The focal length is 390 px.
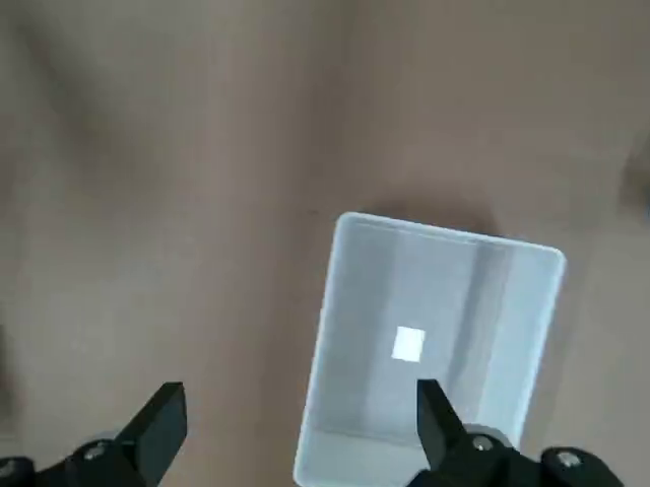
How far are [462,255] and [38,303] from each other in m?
0.583

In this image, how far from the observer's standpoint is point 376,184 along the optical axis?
0.502 m

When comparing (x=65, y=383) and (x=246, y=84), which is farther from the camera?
(x=65, y=383)

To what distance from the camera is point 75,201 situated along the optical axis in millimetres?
524

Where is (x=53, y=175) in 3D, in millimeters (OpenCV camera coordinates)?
(-365, -94, 521)

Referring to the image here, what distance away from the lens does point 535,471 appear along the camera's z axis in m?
0.093

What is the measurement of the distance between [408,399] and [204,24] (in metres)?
0.556

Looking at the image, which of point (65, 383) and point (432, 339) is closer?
point (432, 339)

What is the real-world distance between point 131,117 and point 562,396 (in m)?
0.678

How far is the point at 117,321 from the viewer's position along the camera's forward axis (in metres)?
0.541

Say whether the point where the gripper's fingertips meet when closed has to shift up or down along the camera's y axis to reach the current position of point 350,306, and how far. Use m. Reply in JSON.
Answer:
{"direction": "down", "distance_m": 0.027}

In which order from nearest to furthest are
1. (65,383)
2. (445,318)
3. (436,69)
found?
(436,69) < (445,318) < (65,383)

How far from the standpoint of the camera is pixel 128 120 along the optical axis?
507 mm

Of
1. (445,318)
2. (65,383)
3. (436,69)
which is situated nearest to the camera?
(436,69)

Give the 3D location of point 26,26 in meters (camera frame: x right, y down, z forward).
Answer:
(-0.381, -0.279, 0.500)

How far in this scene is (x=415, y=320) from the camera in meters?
0.520

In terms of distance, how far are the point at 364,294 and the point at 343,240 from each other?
0.076m

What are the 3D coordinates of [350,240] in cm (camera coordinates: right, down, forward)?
(3.2, -0.6, 51.2)

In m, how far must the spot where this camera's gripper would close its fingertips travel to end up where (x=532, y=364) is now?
0.360

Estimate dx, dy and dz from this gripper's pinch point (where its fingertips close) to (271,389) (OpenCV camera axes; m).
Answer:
(-0.067, 0.144, 0.386)

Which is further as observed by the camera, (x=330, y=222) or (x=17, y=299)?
(x=17, y=299)

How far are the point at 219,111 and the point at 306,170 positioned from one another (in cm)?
13.4

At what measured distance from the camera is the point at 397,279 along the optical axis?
515 millimetres

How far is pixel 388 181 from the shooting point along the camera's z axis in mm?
501

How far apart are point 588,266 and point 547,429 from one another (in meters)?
0.228

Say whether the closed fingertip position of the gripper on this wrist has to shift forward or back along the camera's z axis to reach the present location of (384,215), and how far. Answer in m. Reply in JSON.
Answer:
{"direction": "forward", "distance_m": 0.350}

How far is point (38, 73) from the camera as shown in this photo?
50.6 cm
